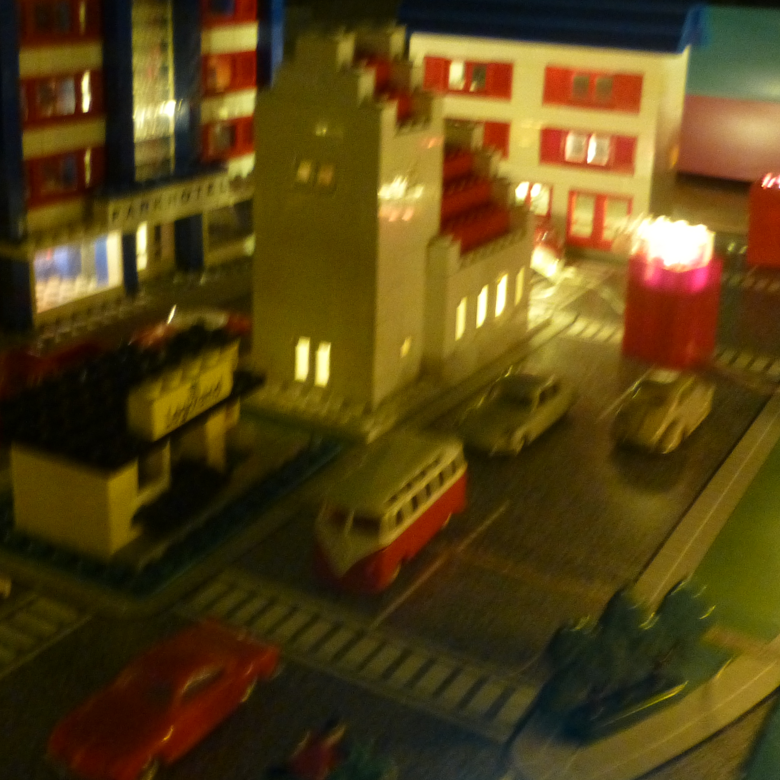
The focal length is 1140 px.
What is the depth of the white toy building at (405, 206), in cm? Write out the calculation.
Opposite edges: (374, 28), (374, 407)
Physical span: about 13.8 cm
Span in pixels = 407 - 28 = 379 px
Depth = focal length * physical span / span in pixels = 1140 * 13.8 / 379 = 41.5 cm
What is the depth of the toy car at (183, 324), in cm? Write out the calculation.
Opposite edges: (134, 332), (251, 320)
Physical span: about 4.4 cm
Span in pixels = sqrt((251 - 134)^2 + (332 - 320)^2) = 118 px
Depth = focal length * physical span / span in pixels = 1140 * 4.4 / 118 = 42.5 cm
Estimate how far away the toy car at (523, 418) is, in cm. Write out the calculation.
Opposite edges: (471, 447), (557, 376)
Physical span: about 3.7 cm
Span in pixels = sqrt((557 - 471)^2 + (447 - 376)^2) = 112 px
Depth = focal length * physical span / span in pixels = 1140 * 3.7 / 112 = 37.7 cm
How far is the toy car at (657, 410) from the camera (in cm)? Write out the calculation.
Opposite edges: (618, 411), (709, 410)
Physical span: about 3.0 cm
Span in pixels = sqrt((709 - 618)^2 + (411 - 410)^2) = 91 px
Depth = focal length * physical span / span in pixels = 1140 * 3.0 / 91 = 37.6 cm
